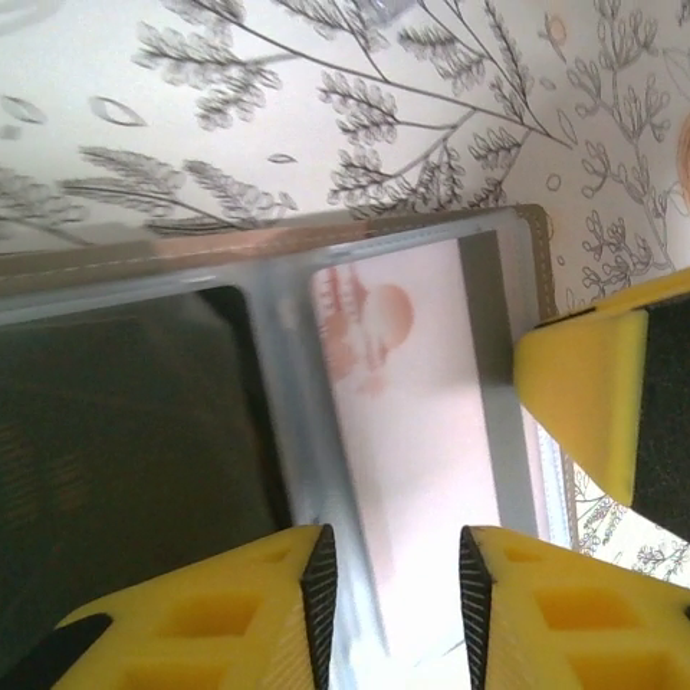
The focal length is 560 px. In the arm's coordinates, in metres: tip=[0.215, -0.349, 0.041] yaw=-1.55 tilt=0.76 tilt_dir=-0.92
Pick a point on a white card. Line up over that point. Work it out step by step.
White card: pixel (420, 430)
Where the gripper would land: (340, 522)
Error right in the picture: about 0.019 m
Error up in the picture: about 0.016 m
Picture right, in the arm's axes = (cos(yaw), sin(yaw)) = (cos(-1.55), sin(-1.55)) = (0.021, -1.000)
Picture up, in the arm's axes = (-sin(yaw), cos(yaw)) = (1.000, 0.021)
Move = error right * picture right + error up * picture up = 0.019 * (0.021, -1.000) + 0.016 * (1.000, 0.021) = (0.016, -0.019) m
New position = tip + move = (0.215, -0.349) + (0.016, -0.019) = (0.231, -0.368) m
Length of the move = sqrt(0.016^2 + (-0.019)^2) = 0.025 m
Lined up to begin with (within 0.02 m)? 0.025 >= 0.02, so no
